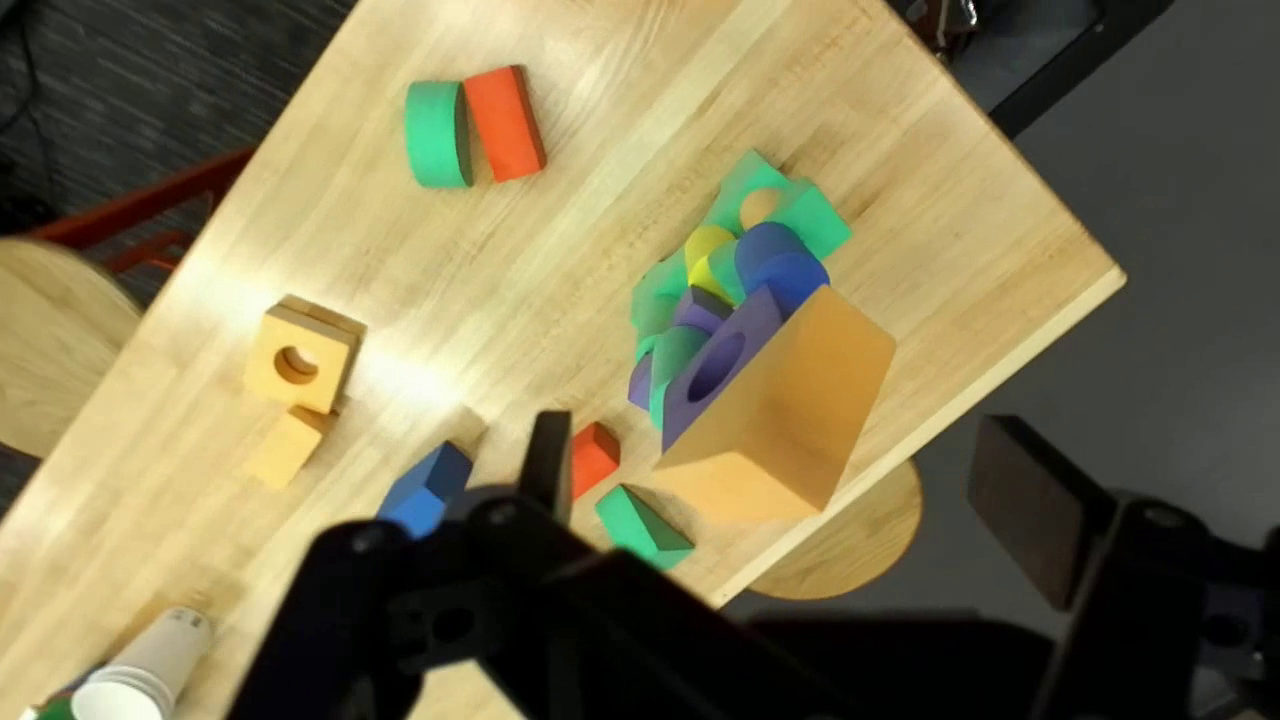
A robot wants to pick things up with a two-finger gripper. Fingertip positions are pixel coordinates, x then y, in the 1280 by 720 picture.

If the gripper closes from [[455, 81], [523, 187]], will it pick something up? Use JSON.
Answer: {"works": false, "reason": "slips"}

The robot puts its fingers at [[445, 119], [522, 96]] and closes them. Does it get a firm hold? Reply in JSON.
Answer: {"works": false, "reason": "finger_hits_object"}

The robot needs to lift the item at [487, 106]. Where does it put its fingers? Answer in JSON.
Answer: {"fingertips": [[496, 59], [534, 176]]}

